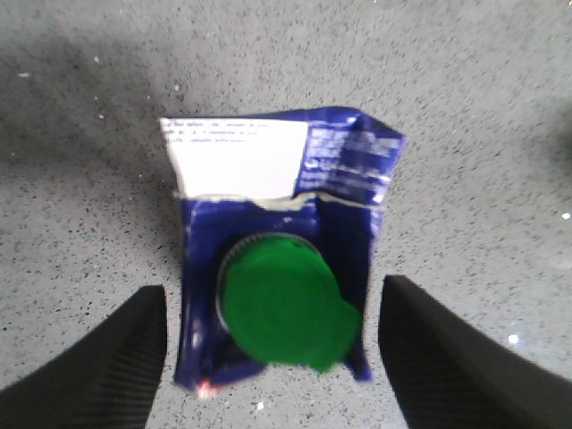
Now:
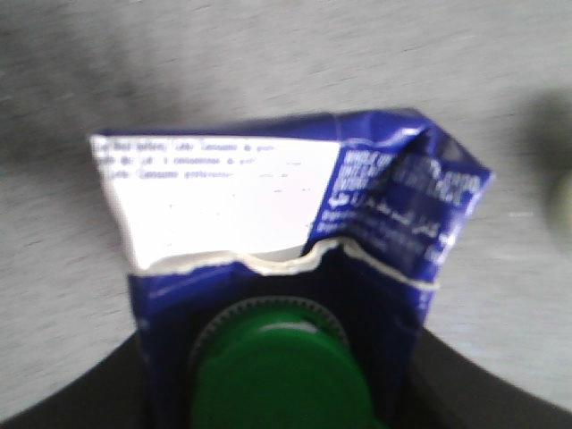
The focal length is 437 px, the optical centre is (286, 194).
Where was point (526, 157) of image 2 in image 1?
[567, 162]
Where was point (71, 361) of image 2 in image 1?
hidden
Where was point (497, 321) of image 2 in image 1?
[543, 320]
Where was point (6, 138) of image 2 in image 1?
[102, 149]
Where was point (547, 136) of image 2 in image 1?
out of view
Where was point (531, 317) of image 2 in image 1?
out of view
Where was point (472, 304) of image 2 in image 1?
[516, 302]
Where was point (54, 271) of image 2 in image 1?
[137, 259]
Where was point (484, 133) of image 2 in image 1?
[524, 139]
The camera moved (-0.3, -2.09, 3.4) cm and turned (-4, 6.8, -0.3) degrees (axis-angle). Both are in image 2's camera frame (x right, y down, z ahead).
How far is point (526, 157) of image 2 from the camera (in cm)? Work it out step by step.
Match in image 1: (567, 162)
Lens distortion: small
Without the rotation = (567, 162) rotated by (4, -6.8, 0.3) degrees = (500, 135)
Parallax in x = 500 - 526 = -26 px
Pixels from centre = 500 - 286 = 214 px
Depth = (focal length * move right - pixels from centre * move ahead) / parallax = (437 * (-0.3) - 214 * 3.4) / (-26) = (-131.1 - 727.6) / (-26) = -858.7 / (-26) = 33.0 cm
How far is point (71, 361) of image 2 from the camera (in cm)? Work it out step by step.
Match in image 1: hidden, so can't triangulate
Depth by eye: about 25.3 cm
